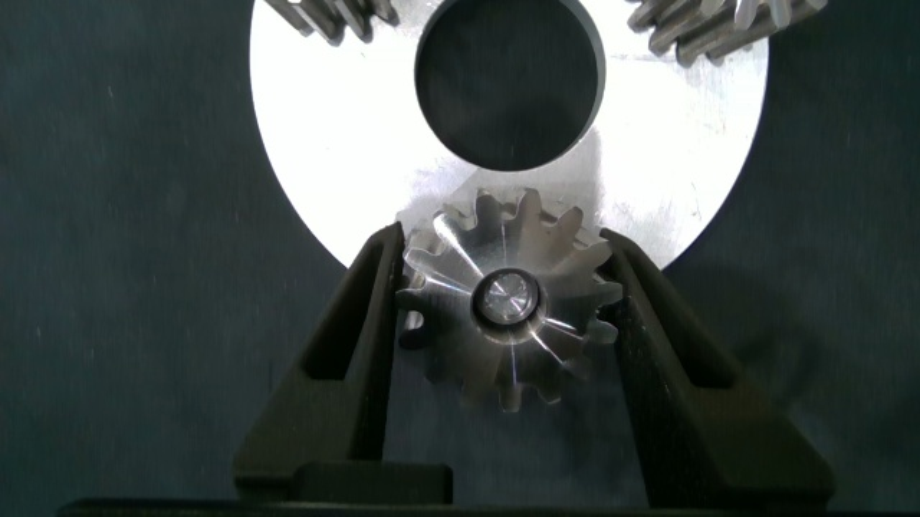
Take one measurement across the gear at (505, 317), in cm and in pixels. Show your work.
True size ≈ 4.4 cm
Endpoints: (490, 389), (533, 189)
Apparent size = √((533 − 490)² + (389 − 189)²) = 205 px
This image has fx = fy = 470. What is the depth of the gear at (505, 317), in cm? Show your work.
Depth = focal length × true size / apparent size = 470 × 4.4 / 205 = 10.1 cm
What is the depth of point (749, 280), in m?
0.141
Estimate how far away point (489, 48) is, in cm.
13.0
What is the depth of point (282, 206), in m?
0.135
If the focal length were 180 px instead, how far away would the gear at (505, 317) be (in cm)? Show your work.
Depth = focal length × true size / apparent size = 180 × 4.4 / 205 = 3.9 cm
